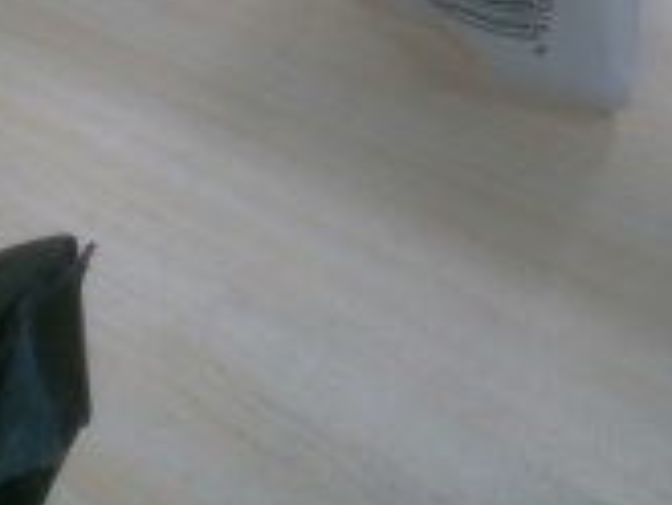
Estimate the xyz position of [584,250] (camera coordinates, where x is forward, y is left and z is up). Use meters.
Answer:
(0.155, -0.043, 0.000)

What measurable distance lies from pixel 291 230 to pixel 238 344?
0.03m

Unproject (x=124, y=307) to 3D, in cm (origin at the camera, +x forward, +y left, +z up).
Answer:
(16.0, 3.8, -1.0)

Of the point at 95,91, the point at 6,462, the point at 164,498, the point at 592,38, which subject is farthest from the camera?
the point at 95,91

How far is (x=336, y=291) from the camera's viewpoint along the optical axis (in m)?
0.16

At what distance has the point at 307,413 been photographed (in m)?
0.14

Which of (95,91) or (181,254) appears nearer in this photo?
(181,254)

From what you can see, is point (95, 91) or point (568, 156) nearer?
point (568, 156)

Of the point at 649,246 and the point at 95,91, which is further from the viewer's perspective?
the point at 95,91

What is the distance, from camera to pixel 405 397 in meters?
0.14

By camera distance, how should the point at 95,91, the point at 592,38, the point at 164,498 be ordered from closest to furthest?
1. the point at 164,498
2. the point at 592,38
3. the point at 95,91

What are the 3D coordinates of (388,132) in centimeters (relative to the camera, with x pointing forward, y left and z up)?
(17.6, -1.0, 2.4)

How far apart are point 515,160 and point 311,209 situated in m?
0.04

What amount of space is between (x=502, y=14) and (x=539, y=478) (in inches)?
3.25

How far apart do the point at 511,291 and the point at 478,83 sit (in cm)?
5.0

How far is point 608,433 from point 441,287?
1.43 inches

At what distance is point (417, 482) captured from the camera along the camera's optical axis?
0.14 meters

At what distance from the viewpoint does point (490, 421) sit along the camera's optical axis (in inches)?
5.52

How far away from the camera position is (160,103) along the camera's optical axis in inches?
7.38

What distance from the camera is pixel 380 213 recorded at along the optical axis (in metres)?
0.17

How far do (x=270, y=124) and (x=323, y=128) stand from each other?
1.1 cm

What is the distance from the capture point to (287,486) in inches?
5.43

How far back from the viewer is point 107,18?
20.5cm
